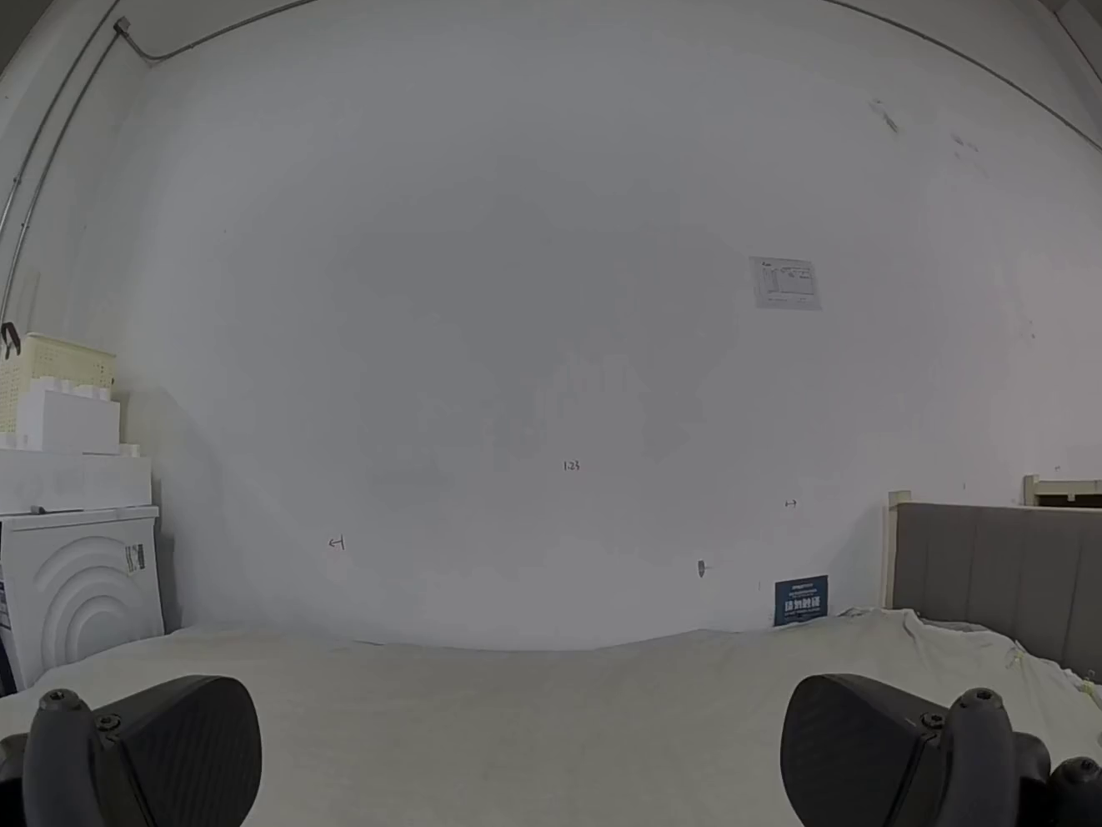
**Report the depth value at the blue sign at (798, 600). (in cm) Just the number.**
114.4

